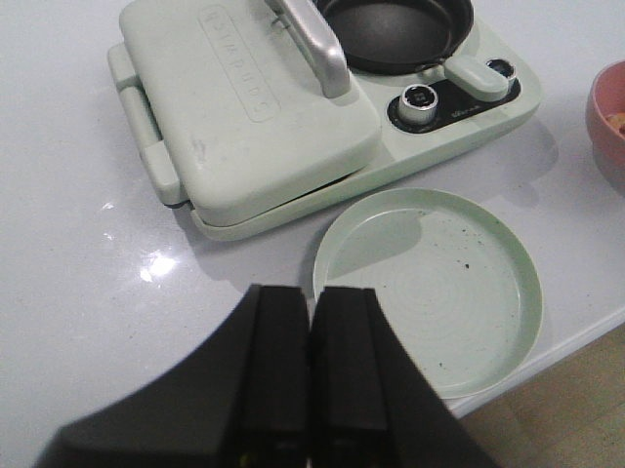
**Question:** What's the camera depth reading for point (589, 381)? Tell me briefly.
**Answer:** I'd estimate 112.1 centimetres.

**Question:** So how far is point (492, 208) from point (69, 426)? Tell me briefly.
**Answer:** My estimate is 44.2 centimetres.

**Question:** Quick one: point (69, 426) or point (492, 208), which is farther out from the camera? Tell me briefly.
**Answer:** Point (492, 208) is further away.

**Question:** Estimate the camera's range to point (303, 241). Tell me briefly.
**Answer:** Roughly 43.9 centimetres from the viewpoint.

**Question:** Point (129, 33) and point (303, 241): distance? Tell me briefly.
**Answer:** Best guess: 25.0 centimetres.

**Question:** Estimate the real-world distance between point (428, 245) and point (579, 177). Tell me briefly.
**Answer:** Just about 17.5 centimetres.

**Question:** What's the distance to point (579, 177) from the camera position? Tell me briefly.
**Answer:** Approximately 47.2 centimetres.

